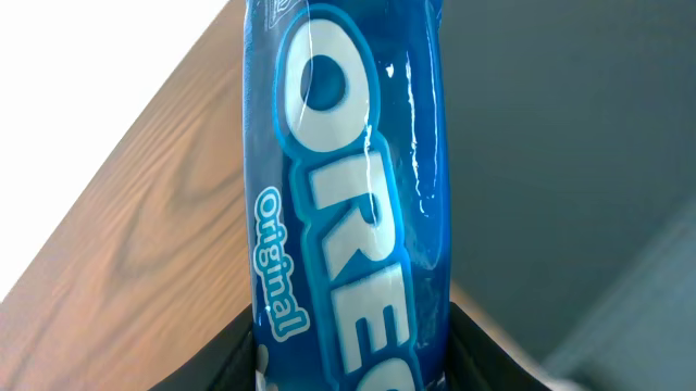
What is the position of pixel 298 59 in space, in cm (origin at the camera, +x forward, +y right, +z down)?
(7.0, -1.0, -2.7)

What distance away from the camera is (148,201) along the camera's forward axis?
30.9cm

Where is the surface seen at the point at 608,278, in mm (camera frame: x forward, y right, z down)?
(189, 140, 45)

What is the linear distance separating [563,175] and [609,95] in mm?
54

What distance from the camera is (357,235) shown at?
0.068m

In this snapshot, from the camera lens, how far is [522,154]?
214mm

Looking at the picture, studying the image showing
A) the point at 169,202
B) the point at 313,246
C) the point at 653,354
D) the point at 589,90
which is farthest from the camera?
the point at 169,202

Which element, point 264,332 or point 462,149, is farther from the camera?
point 462,149

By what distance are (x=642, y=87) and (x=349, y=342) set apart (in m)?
0.230

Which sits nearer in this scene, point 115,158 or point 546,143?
point 546,143

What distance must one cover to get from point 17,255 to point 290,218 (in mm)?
440

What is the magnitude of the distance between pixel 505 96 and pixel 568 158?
0.176ft

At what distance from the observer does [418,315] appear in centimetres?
7.0

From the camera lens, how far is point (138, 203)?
1.025 feet

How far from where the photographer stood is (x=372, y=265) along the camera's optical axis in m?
0.068

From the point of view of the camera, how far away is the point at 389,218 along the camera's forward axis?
2.72 inches

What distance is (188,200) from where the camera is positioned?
0.964 ft
